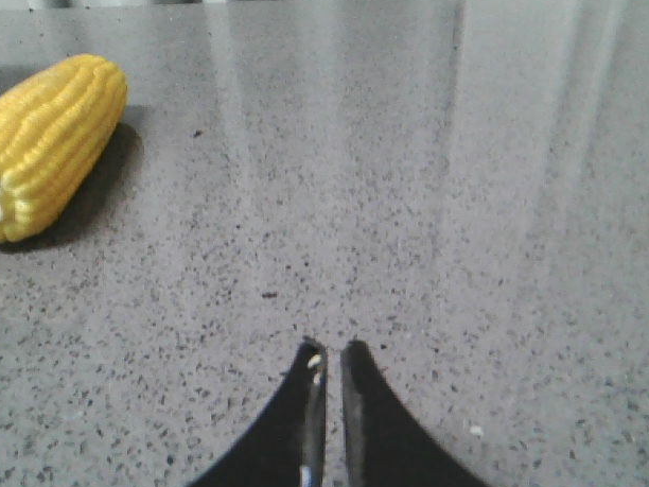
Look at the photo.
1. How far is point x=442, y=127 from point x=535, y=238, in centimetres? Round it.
11
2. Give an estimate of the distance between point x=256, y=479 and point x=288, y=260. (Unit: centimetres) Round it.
15
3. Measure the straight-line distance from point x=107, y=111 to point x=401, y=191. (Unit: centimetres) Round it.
16
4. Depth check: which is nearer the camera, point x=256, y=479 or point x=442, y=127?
point x=256, y=479
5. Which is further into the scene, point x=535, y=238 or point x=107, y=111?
point x=107, y=111
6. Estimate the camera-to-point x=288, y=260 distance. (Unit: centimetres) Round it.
21
